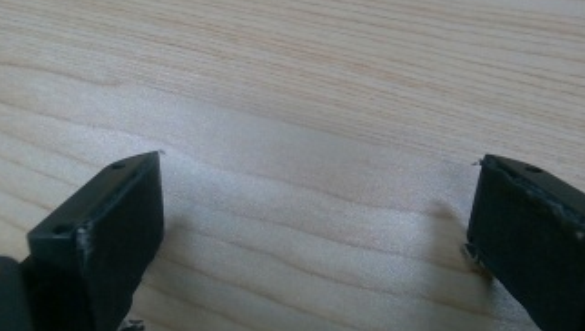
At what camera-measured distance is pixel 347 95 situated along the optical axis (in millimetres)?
123

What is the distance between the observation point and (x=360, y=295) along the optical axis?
3.78 inches

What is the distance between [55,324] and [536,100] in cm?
13.7

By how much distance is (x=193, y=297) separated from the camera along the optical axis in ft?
0.310

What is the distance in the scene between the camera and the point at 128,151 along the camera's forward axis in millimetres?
112

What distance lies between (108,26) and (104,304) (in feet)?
0.347

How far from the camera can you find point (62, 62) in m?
0.127

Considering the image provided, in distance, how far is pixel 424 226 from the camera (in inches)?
4.11

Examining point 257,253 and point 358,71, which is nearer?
point 257,253

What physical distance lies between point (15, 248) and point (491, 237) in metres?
0.114

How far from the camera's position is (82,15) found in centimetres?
13.6

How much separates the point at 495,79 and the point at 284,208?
3.17 inches

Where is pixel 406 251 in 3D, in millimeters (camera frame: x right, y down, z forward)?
(29, 22, 101)

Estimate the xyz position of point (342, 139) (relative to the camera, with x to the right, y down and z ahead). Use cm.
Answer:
(1.4, -0.8, 11.6)

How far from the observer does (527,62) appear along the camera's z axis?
0.132m

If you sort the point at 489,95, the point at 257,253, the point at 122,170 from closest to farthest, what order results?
the point at 122,170 < the point at 257,253 < the point at 489,95

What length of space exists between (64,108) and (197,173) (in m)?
0.049

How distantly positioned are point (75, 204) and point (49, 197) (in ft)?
0.163

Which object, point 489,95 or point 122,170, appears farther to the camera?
point 489,95

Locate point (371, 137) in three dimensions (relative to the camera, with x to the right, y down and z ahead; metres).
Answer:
(0.023, -0.008, 0.117)

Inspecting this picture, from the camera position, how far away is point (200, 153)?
0.369ft

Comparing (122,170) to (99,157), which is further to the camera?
(99,157)

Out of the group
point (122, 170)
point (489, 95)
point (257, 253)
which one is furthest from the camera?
point (489, 95)
